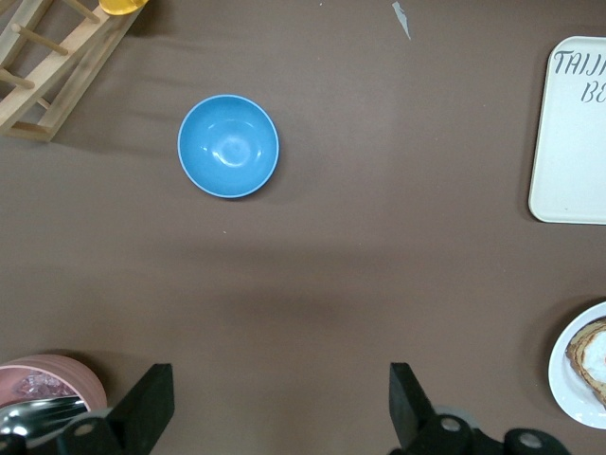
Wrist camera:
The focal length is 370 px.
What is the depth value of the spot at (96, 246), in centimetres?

Roughly 55.8cm.

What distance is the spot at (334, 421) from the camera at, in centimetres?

Roughly 61.0cm.

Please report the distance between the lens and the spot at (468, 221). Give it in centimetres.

Roughly 56.1cm.

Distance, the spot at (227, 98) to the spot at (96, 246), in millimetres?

Roughly 305mm.

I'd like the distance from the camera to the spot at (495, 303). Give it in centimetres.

Roughly 58.3cm.

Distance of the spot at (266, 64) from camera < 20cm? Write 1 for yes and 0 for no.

0

